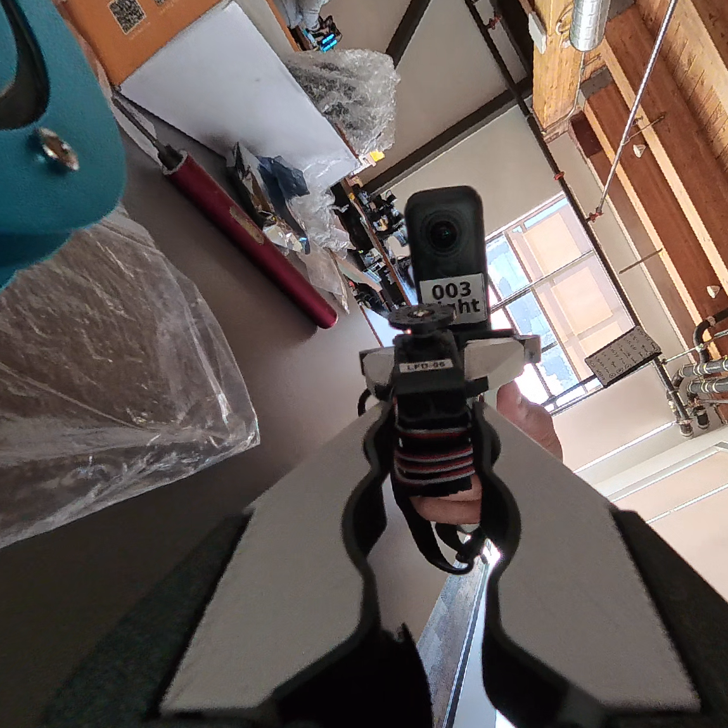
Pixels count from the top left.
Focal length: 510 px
From the viewpoint, pixel x=456, y=215 is farther than pixel x=178, y=528 by approximately 12.6 centimeters.
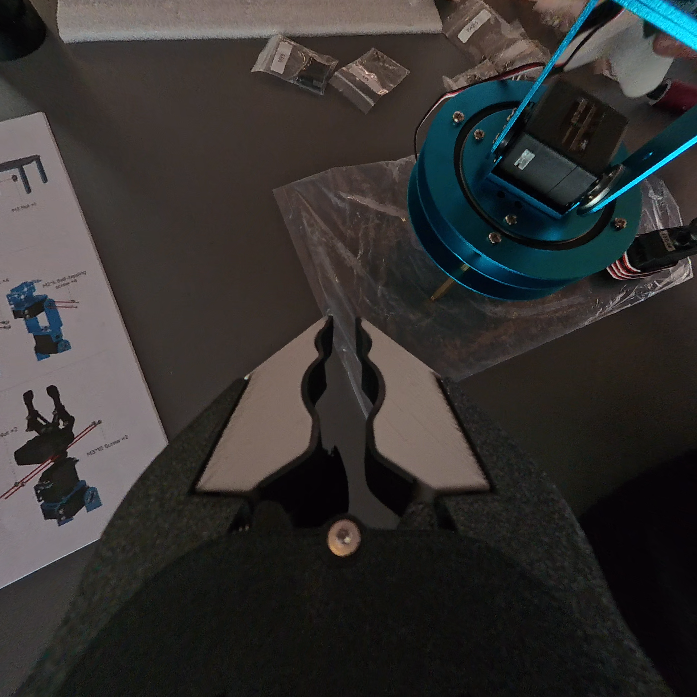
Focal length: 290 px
From the viewpoint, pixel x=283, y=20 is farther than pixel x=180, y=350 by approximately 6.0 centimeters.
